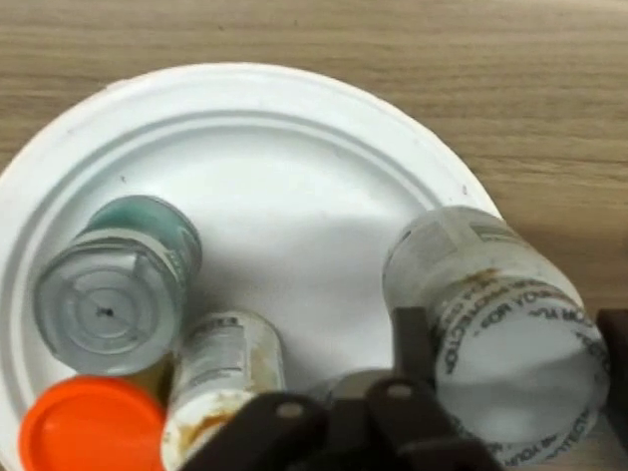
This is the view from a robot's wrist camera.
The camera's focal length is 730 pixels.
The answer for where the silver lid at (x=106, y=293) is vertically in the image relative to the white plate at (x=296, y=167) is down.
For it to be horizontally centred in the picture, the silver lid would have to travel to the right.
The silver lid lies, in relation to the white plate at (x=296, y=167), on the left side of it in the image.
